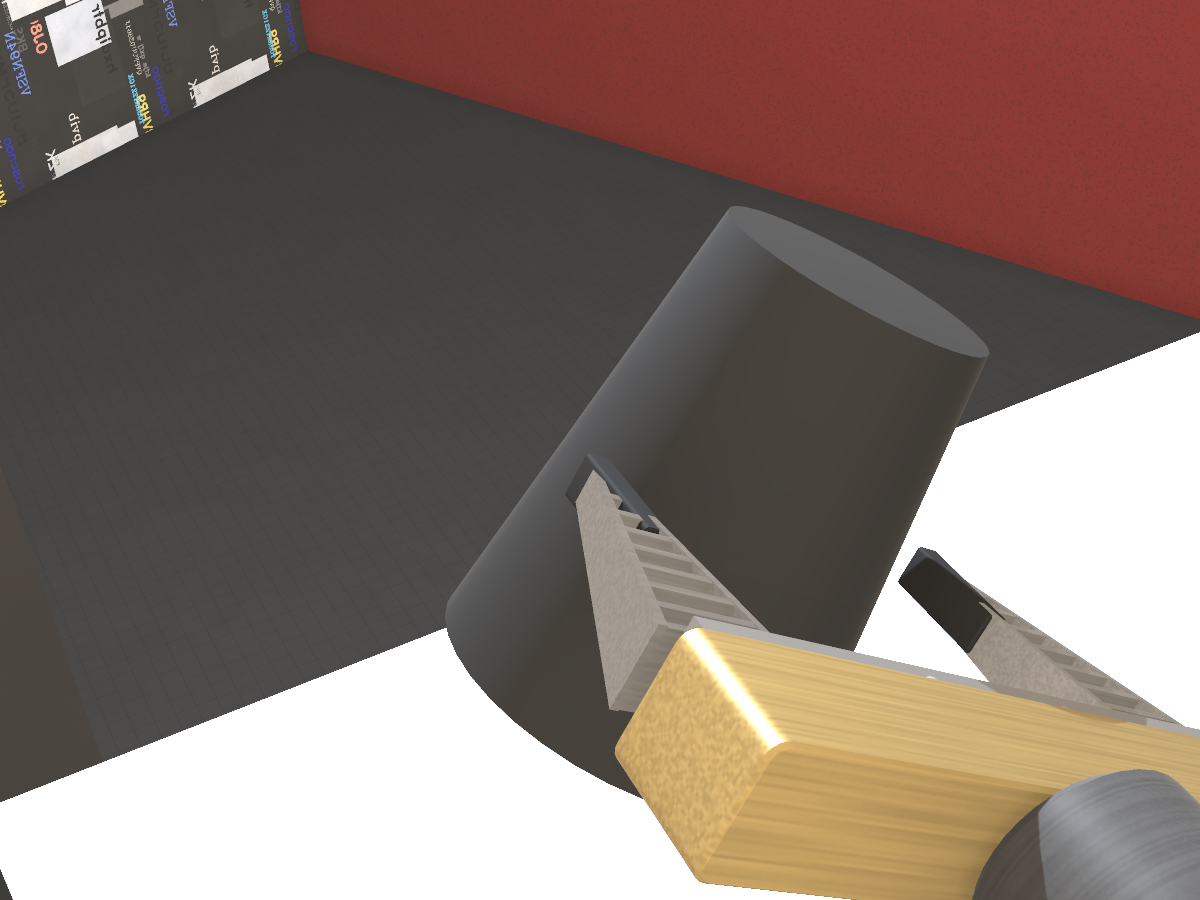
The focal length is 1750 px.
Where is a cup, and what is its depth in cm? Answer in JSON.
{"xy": [740, 457], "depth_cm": 32.7}
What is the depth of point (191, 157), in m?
3.00
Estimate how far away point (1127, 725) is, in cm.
31.1
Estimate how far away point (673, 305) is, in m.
0.34
